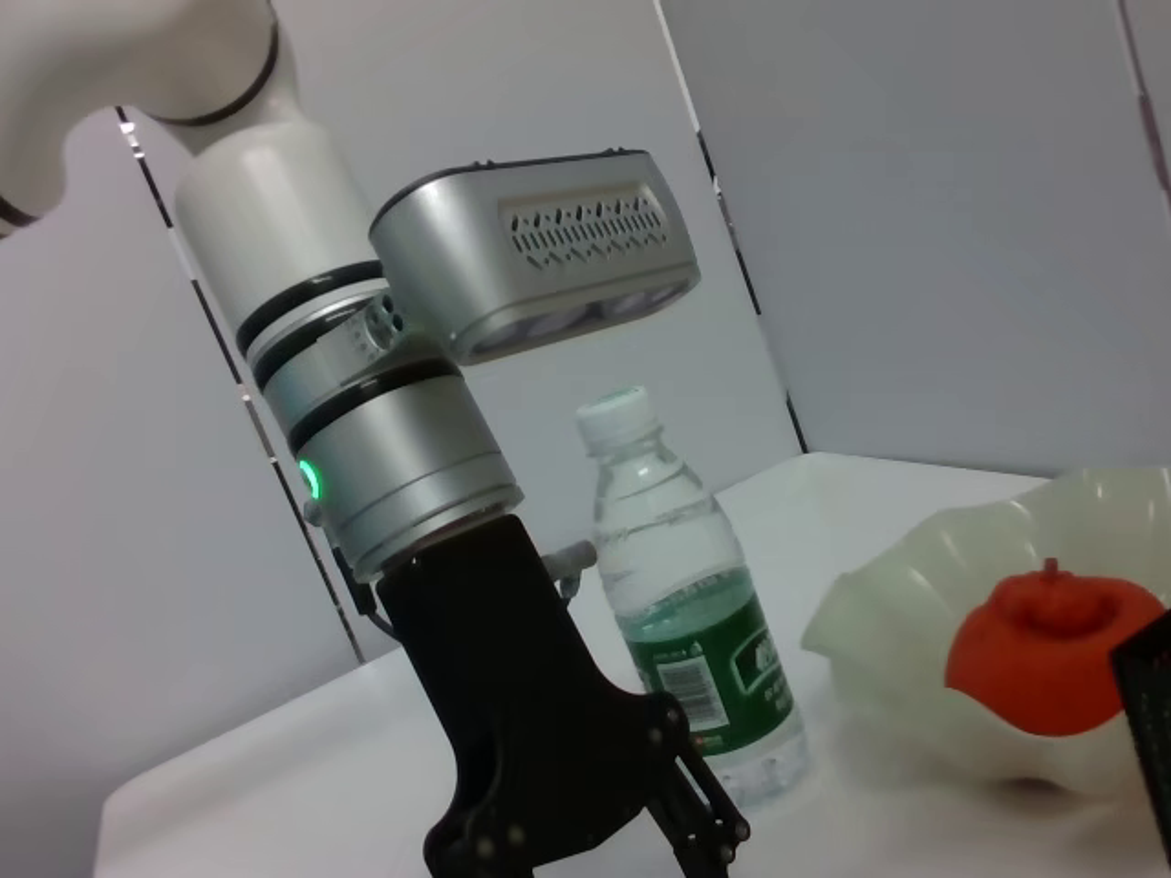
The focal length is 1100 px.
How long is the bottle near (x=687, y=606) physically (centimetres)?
18.1
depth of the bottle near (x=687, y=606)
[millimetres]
447
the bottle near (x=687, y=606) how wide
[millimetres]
59
